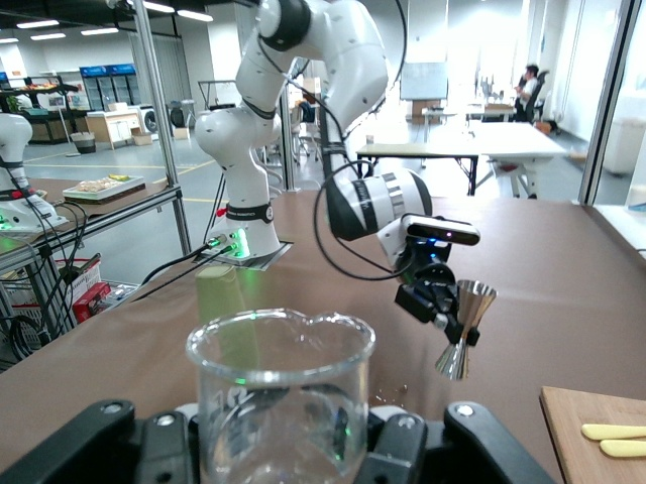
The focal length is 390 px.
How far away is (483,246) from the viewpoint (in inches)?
43.10

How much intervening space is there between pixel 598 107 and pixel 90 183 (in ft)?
6.819

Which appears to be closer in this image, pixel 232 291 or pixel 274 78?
pixel 232 291

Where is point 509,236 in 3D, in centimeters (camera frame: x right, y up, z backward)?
(54.6, 2.2, -115.7)

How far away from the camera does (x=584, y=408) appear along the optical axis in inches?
21.06

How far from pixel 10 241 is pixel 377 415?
1.597m

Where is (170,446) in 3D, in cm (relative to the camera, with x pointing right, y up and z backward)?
(-4.1, -5.3, -10.1)

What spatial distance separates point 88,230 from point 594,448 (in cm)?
162.6

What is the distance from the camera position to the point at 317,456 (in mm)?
108

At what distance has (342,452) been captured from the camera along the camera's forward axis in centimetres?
11.1

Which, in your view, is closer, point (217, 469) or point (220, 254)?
point (217, 469)

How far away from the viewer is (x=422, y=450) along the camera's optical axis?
104 millimetres

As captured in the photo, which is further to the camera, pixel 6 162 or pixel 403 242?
pixel 6 162

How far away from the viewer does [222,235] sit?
1.062 m

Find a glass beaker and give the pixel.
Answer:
(281,398)

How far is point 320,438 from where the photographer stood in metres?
0.109

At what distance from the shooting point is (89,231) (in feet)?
4.884

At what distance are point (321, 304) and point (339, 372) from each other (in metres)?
0.749
